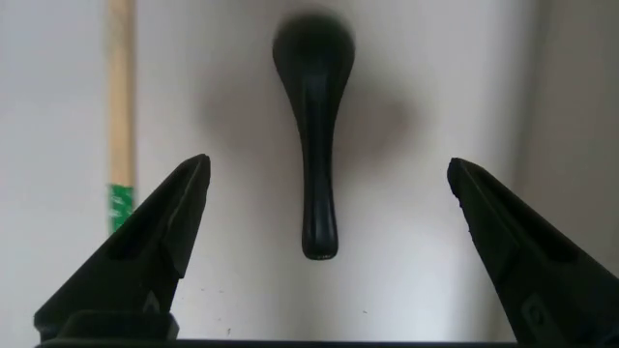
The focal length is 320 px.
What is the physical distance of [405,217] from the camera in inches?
8.23

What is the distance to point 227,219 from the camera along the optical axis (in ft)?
0.670

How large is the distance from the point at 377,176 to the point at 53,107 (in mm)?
208

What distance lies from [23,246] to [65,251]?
0.083 ft

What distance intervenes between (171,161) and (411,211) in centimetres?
15.9

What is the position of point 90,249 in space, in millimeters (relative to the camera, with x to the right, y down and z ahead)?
(-138, 49, 200)

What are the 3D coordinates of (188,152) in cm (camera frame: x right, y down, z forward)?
(-7.6, -1.3, 20.2)

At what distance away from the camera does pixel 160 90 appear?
0.199 metres

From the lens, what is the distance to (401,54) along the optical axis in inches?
7.65

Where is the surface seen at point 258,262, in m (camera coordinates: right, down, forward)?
(-0.032, 0.059, 0.206)

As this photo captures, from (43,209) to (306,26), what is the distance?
19.9 centimetres

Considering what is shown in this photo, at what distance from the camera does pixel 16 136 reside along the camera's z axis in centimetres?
19.3

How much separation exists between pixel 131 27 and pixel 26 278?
17.2 cm

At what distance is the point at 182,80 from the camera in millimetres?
199

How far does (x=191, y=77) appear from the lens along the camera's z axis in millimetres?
199

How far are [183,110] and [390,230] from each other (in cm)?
15.5

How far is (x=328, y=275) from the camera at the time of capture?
0.682 feet

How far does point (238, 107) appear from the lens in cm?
20.0
